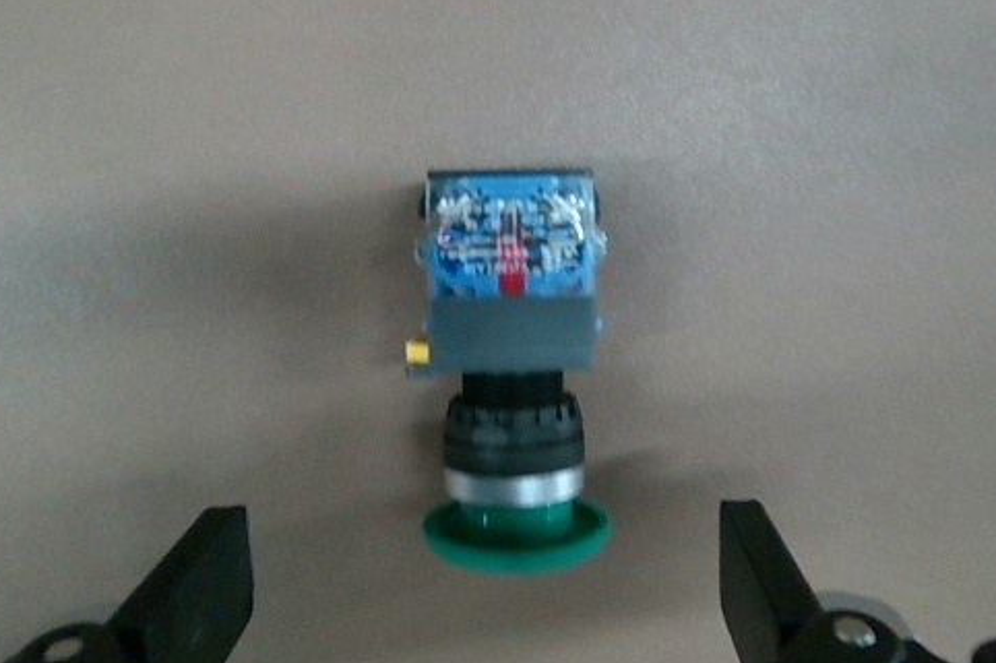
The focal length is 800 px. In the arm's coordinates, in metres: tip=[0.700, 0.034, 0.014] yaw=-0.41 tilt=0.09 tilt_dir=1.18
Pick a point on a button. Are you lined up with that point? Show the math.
Button: pixel (509, 372)
Spot straight below the gripper: (485, 517)
Offset right in the picture ≈ 0.006 m
Offset up in the picture ≈ 0.032 m
Picture right, in the arm's axes = (cos(yaw), sin(yaw)) = (cos(-0.41), sin(-0.41)) = (0.917, -0.399)
Picture up, in the arm's axes = (-sin(yaw), cos(yaw)) = (0.399, 0.917)
Move = offset right * picture right + offset up * picture up = 0.006 * (0.917, -0.399) + 0.032 * (0.399, 0.917) = (0.018, 0.027) m
Target = tip + move = (0.700, 0.034) + (0.018, 0.027) = (0.718, 0.061) m
Distance to move = sqrt(0.018^2 + 0.027^2) = 0.032 m
Lined up (within 0.02 m)? 0.032 >= 0.02, so no
